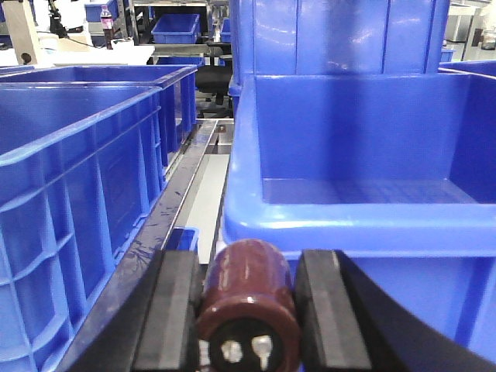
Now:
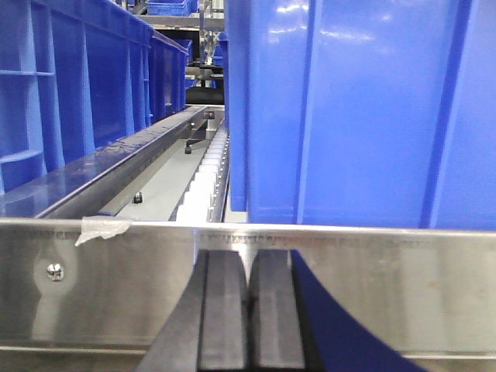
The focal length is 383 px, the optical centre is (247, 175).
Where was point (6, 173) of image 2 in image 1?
[37, 357]
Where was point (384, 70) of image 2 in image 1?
hidden
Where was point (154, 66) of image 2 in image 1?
[164, 114]
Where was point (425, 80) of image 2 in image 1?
hidden
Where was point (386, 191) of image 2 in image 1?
out of view
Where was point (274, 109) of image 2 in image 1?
hidden
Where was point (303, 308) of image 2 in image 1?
on the gripper
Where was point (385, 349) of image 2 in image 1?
on the gripper
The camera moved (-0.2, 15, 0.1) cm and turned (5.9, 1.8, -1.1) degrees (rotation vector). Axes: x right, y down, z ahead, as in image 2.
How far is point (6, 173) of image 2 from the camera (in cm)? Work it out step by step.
In image 1: (37, 357)
Lens distortion: small
With the camera's turn undone = (37, 357) rotated by (-5.9, -1.8, 1.1) degrees = (4, 407)
Parallax in y = 407 - 173 = 234 px
Pixels from centre = 407 - 175 = 232 px
Depth = (focal length * move down - pixels from centre * move ahead) / parallax = (383 * 15 - 232 * 0.1) / 234 = (5745 - 23.2) / 234 = 5721.8 / 234 = 24.5 cm
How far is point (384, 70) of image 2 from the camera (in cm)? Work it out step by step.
In image 1: hidden, so can't triangulate
Depth by eye: about 18.8 cm
